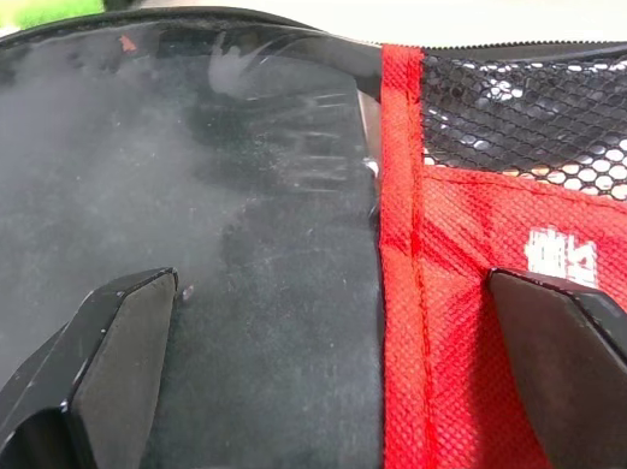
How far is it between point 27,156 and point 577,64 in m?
0.14

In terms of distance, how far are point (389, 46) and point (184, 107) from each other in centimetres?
5.9

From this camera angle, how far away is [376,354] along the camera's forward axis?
0.10 m

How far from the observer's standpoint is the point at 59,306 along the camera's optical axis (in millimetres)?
103

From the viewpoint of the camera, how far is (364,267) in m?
0.11

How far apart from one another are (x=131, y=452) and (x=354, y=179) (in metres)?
0.08

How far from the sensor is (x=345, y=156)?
0.397 feet

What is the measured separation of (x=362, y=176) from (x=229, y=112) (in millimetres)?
44

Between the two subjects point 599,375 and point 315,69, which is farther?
point 315,69

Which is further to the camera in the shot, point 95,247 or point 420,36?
point 420,36

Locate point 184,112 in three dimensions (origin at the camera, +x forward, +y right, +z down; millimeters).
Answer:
(135, -37, -35)

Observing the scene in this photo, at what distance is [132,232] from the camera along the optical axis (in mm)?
115

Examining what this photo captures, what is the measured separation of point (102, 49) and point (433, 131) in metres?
0.10

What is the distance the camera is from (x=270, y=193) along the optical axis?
0.12 meters

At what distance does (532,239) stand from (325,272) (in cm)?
4.6

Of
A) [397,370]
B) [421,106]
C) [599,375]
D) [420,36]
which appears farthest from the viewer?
[420,36]

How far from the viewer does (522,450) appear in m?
0.09

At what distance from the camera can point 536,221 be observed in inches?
4.24

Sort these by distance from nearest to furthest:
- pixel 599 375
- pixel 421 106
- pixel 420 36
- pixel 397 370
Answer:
pixel 599 375 < pixel 397 370 < pixel 421 106 < pixel 420 36

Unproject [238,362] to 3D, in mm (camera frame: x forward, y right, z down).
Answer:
(99, -16, 27)

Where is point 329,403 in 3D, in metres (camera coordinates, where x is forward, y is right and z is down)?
(0.093, 0.003, 0.033)

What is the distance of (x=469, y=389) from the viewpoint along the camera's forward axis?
9.5cm

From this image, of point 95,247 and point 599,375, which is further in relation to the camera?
point 95,247
